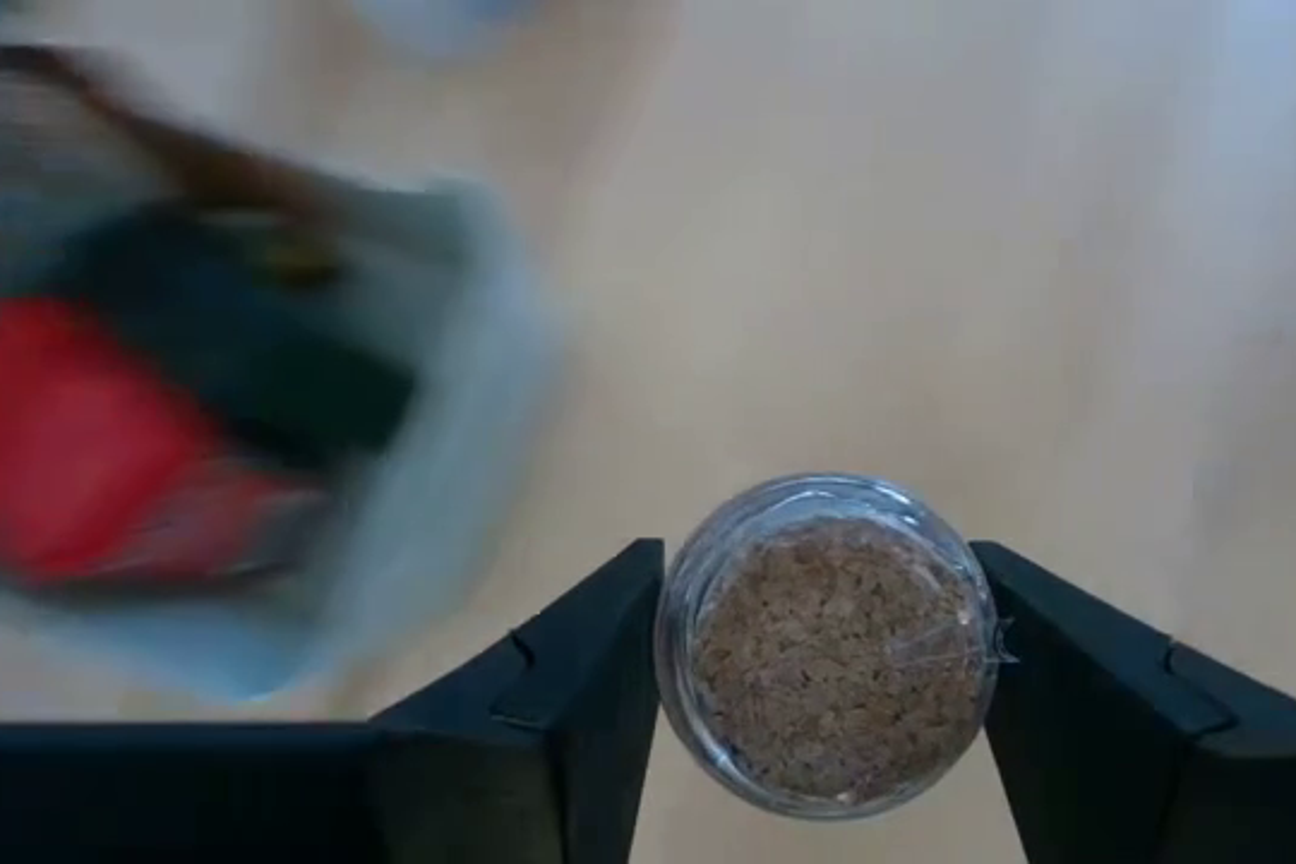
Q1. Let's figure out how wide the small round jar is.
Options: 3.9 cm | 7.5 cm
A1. 3.9 cm

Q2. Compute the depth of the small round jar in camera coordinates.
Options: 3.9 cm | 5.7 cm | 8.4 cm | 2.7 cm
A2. 8.4 cm

